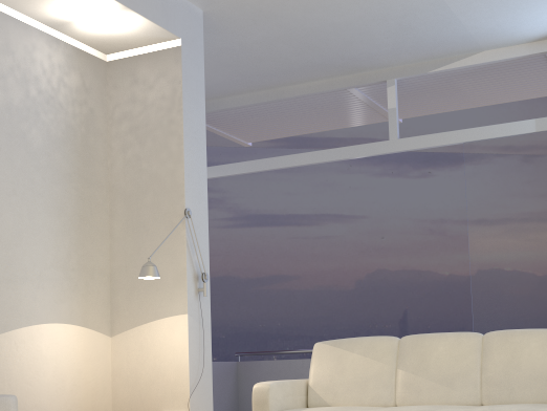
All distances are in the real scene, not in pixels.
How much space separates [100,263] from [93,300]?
0.30 m

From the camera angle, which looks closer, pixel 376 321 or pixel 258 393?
pixel 258 393

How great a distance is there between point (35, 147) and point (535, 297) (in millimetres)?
4599

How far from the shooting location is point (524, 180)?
8616 mm

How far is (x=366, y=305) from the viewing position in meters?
14.0

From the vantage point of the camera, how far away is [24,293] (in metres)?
6.41

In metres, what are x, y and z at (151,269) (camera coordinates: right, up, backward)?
(-0.84, -0.45, -6.40)

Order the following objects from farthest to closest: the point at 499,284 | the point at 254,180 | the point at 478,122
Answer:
the point at 478,122
the point at 254,180
the point at 499,284

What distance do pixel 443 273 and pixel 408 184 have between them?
149cm

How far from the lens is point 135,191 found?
734 cm

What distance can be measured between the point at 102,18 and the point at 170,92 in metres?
0.79

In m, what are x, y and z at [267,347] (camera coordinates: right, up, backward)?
(-0.08, -2.09, -13.55)

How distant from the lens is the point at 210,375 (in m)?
7.16

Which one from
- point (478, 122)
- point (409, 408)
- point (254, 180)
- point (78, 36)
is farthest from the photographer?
point (478, 122)

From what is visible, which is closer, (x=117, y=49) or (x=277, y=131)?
(x=117, y=49)

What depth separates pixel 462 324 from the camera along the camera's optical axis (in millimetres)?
14360

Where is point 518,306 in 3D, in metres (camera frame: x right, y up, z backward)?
(2.23, -0.92, -8.46)

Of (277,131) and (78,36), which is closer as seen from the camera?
(78,36)

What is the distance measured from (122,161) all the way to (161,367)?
167 centimetres

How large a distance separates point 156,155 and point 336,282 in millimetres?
7120

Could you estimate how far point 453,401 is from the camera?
235 inches

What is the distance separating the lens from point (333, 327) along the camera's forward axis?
13.9m

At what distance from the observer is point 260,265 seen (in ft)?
45.1
